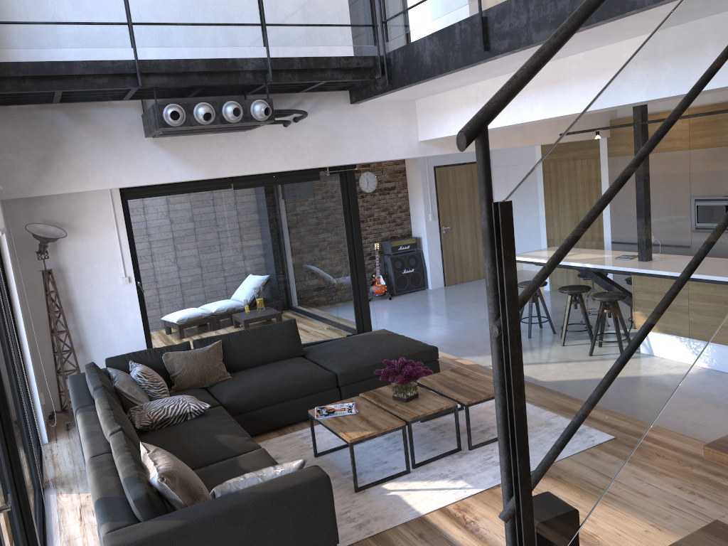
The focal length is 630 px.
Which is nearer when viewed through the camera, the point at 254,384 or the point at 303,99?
the point at 254,384

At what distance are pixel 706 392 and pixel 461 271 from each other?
623 centimetres

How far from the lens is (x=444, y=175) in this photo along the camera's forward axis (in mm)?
10987

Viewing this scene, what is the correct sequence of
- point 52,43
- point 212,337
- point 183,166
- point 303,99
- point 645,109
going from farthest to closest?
point 303,99
point 183,166
point 212,337
point 52,43
point 645,109

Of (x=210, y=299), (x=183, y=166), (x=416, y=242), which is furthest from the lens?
(x=416, y=242)

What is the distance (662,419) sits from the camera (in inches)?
194

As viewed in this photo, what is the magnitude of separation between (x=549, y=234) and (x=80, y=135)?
5270mm

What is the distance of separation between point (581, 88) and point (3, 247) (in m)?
4.74

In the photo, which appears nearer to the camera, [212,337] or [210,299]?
[212,337]

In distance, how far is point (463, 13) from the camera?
21.5 ft

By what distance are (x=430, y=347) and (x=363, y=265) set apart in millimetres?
2059

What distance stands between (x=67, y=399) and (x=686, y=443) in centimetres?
499

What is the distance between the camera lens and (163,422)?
4.32 m

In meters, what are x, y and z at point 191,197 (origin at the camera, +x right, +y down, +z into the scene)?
(-1.91, -0.95, 6.99)

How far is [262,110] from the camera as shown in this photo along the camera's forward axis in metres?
5.36

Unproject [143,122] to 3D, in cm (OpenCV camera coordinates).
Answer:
(-198, -143, 565)

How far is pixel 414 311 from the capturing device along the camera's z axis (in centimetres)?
955

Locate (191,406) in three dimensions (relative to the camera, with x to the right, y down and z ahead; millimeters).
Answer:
(-1206, 864, 4409)

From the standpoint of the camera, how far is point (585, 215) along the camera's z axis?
1.18 m

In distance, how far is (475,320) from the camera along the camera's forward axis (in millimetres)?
8631

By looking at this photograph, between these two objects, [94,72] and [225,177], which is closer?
[94,72]

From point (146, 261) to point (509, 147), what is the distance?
446 centimetres

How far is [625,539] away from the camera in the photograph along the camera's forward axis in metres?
3.15
